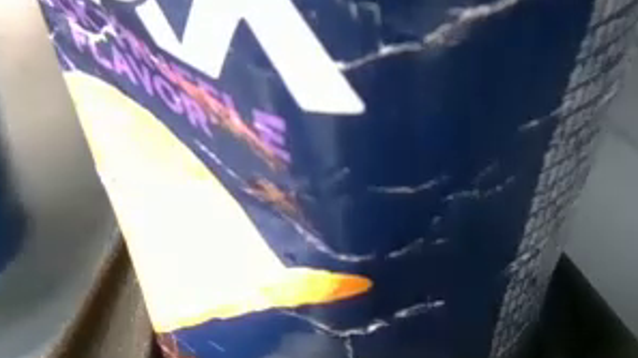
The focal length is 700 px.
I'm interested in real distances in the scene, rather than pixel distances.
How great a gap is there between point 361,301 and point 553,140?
2.4 cm

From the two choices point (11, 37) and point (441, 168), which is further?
point (11, 37)

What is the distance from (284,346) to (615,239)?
8.86 inches

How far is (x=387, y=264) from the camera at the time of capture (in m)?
0.07

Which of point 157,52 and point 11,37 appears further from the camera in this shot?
point 11,37

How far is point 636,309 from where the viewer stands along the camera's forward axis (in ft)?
0.81

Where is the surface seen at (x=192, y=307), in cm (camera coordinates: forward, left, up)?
(8.0, 1.4, -1.5)

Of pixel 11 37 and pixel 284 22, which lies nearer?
pixel 284 22

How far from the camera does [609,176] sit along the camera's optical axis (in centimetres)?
29.3

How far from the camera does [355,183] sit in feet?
0.20

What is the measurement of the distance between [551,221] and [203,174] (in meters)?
0.04

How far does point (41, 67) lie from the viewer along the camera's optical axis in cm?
32.2

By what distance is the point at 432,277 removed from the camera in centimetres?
7.0

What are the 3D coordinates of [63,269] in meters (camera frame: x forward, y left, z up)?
(0.246, 0.091, -0.032)

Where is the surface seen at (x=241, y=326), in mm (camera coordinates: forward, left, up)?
(77, 9, -17)

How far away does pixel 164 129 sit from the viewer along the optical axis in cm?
6.3

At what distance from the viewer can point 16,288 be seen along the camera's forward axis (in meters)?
0.24

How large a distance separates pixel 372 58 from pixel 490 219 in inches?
0.91

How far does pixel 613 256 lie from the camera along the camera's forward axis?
0.26m
